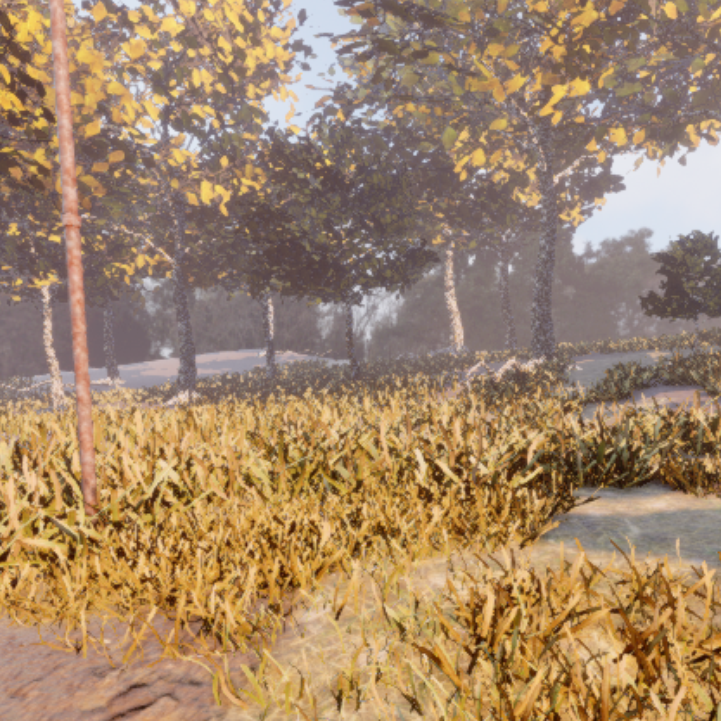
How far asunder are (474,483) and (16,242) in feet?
165

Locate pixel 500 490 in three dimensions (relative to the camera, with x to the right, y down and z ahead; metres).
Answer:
(1.84, 1.71, 6.92)

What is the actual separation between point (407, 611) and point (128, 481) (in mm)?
5718

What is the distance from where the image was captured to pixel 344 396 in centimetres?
3113

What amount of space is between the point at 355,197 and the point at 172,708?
35.5m

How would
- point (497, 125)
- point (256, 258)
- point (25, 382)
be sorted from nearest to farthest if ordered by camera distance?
point (497, 125) < point (256, 258) < point (25, 382)

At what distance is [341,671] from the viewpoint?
11.4 ft

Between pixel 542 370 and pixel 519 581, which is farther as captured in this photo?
pixel 542 370

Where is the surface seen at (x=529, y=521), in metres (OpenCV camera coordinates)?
(1.89, 1.79, 5.82)

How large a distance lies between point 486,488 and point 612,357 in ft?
113

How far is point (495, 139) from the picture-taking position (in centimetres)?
4860

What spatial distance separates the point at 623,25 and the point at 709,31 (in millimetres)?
8017

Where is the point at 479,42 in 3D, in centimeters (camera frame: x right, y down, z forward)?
(592, -1511, 2794)

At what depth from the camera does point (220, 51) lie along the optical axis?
47.0m

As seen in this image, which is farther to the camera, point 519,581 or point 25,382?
point 25,382

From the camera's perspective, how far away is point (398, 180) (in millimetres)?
40454

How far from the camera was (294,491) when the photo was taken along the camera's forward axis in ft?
26.6

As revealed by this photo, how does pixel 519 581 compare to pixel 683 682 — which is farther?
pixel 519 581

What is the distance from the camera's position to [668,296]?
27413mm

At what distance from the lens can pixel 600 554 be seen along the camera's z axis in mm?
5074

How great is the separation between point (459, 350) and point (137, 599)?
5090 cm

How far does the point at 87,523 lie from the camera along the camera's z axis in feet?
20.8

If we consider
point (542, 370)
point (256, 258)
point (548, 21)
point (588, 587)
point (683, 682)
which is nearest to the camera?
point (683, 682)
